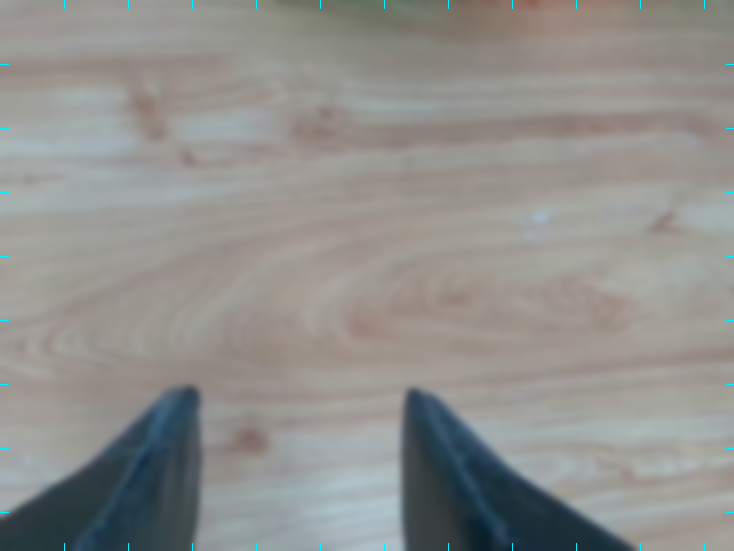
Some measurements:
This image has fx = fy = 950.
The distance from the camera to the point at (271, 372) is 43.3 centimeters.
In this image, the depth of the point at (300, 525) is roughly 41.0 centimeters.
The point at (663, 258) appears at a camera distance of 52.2 centimeters.
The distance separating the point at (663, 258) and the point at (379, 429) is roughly 19.3 centimeters.
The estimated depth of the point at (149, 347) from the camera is 42.0 centimeters.
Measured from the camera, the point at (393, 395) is 44.6 centimeters away.
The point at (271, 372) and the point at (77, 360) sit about 8.7 centimeters from each other.
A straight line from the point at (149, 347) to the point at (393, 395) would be 11.6 centimeters long.
